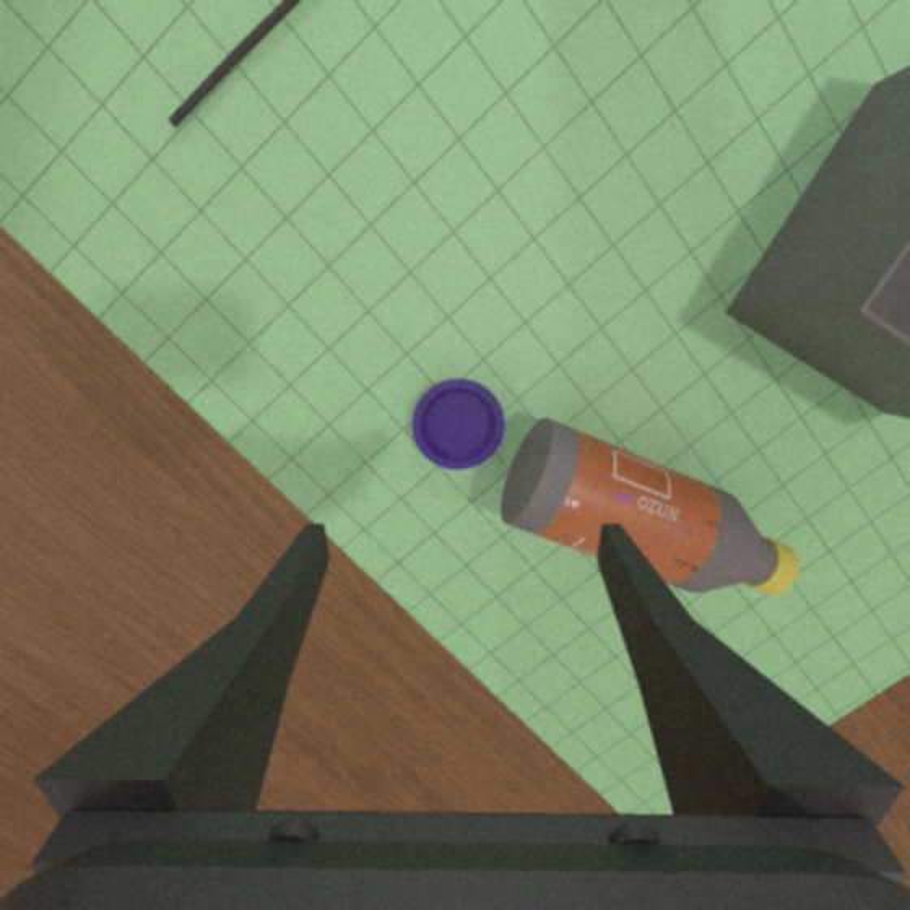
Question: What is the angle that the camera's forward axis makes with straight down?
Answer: roughly 16 deg

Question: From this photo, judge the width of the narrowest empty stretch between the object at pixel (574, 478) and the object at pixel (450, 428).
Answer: roughly 1.3 cm

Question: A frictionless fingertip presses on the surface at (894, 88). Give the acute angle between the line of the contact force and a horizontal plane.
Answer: roughly 0 deg

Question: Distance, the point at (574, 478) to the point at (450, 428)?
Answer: roughly 8.1 cm

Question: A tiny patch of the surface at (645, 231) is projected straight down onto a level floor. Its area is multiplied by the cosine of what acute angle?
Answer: roughly 0 deg

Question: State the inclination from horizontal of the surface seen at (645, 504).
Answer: roughly 24 deg

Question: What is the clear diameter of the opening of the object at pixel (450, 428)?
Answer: roughly 4.3 cm

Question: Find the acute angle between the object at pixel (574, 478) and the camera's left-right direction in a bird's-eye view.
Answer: roughly 23 deg

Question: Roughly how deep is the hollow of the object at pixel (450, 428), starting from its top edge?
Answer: roughly 0.6 cm

